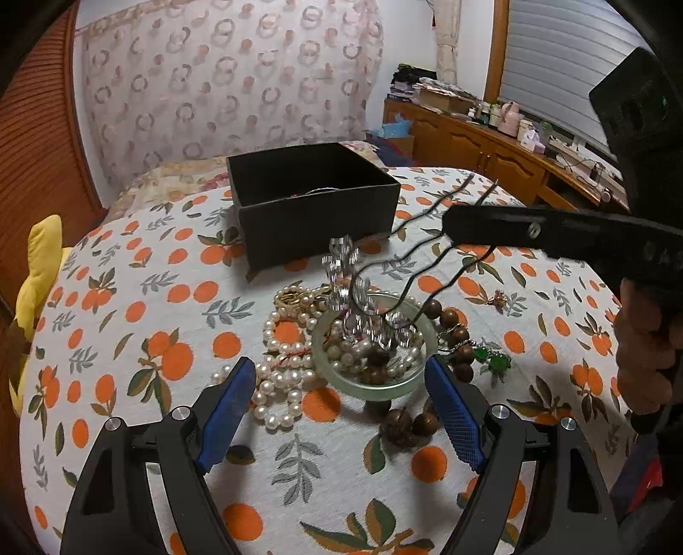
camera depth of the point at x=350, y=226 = 20.8 cm
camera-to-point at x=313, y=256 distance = 21.5 cm
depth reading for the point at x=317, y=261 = 21.2 cm
